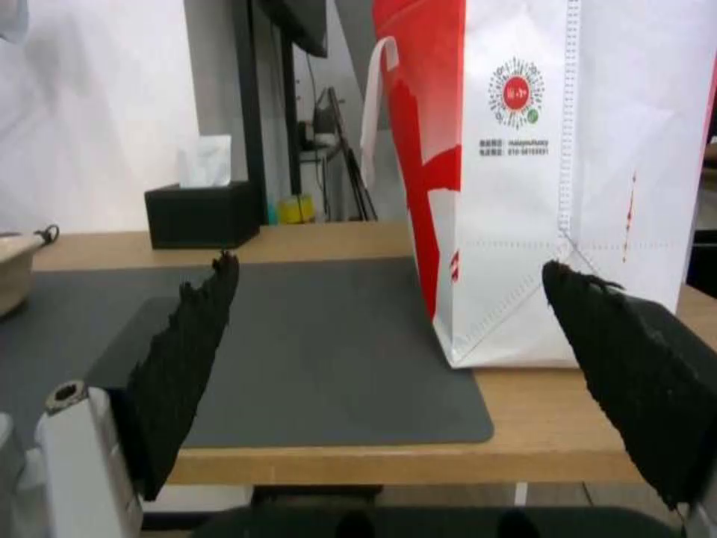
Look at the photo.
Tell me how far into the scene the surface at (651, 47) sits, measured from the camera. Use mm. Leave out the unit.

294

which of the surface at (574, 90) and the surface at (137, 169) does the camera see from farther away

surface at (137, 169)

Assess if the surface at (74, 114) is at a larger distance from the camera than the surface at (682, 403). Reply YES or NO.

YES

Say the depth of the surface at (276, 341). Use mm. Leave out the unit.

444

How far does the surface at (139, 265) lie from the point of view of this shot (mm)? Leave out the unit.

704

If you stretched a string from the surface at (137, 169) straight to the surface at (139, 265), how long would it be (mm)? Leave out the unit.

324

